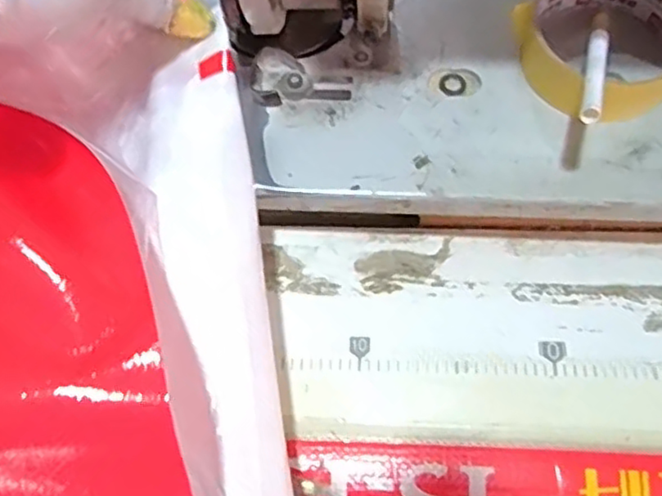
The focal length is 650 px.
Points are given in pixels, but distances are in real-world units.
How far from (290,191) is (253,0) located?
94 mm

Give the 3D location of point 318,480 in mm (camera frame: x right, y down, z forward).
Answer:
(-6, 113, 317)

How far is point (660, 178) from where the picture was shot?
314 millimetres

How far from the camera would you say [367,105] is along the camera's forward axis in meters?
0.343

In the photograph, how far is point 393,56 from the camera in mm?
349

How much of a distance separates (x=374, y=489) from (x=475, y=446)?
0.176ft

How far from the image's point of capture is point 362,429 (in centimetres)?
32.6

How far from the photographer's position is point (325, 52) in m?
0.359

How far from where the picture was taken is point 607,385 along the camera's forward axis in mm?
328

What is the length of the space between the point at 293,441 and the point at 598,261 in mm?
191

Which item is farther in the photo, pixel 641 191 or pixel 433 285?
pixel 433 285

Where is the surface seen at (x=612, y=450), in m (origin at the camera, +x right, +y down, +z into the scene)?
(0.137, 0.099, 0.315)

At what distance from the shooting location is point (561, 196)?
0.314 meters

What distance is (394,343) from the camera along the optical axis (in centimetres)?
34.4

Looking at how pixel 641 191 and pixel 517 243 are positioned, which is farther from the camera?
pixel 517 243

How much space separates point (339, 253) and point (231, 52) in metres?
0.125

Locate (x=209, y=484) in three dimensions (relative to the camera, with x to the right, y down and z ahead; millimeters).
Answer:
(-54, 105, 292)

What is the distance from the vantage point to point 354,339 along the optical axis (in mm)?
346

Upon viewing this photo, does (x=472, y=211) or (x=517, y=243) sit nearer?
(x=472, y=211)

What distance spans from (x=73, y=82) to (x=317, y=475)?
0.787 feet

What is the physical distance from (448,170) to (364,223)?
0.068 meters
